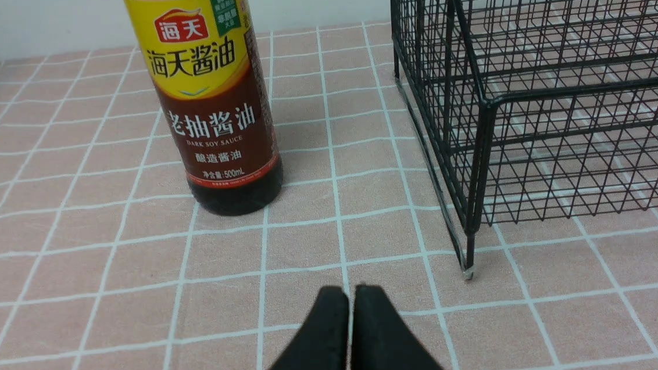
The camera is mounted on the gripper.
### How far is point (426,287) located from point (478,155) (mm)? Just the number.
95

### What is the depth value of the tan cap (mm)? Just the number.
not in this picture

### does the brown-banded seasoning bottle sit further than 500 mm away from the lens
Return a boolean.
false

